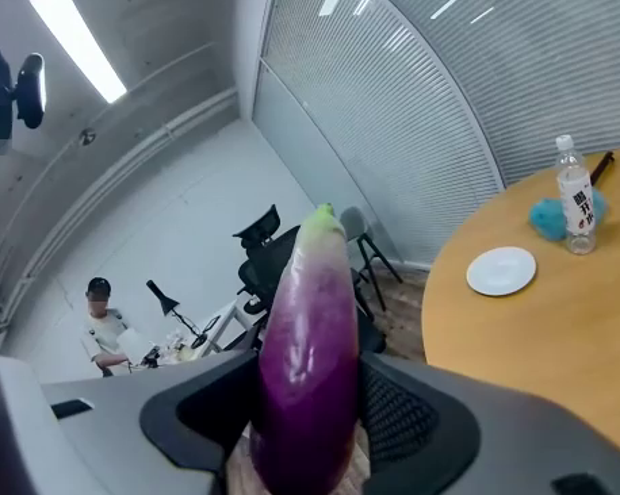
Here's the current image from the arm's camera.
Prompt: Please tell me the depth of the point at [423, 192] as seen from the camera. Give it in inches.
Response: 48.8 inches

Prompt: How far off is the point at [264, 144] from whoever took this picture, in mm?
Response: 2703 millimetres

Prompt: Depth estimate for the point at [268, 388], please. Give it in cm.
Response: 7.5 centimetres

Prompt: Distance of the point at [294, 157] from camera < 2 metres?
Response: No

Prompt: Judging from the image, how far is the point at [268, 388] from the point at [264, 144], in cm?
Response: 310.5 centimetres

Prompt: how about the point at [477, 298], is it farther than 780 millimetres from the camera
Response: No

